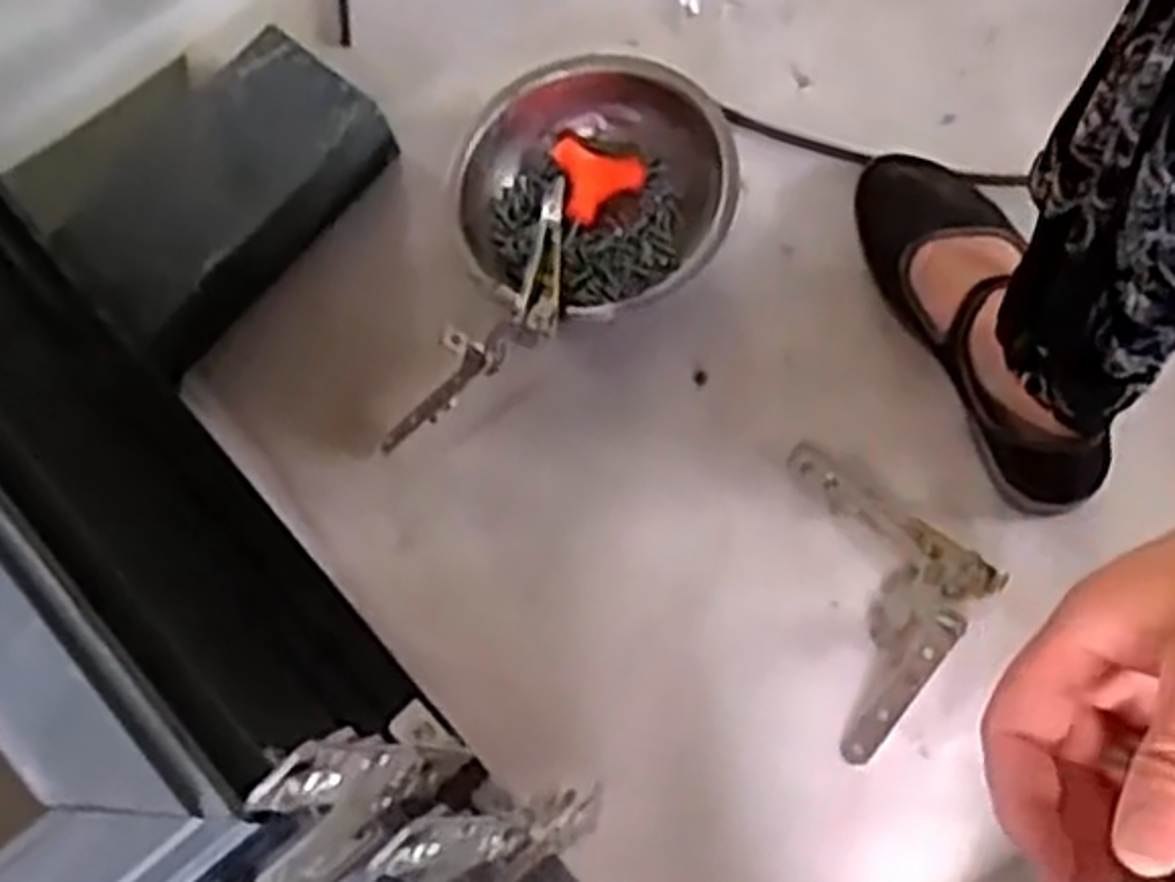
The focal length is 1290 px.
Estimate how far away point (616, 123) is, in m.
0.804
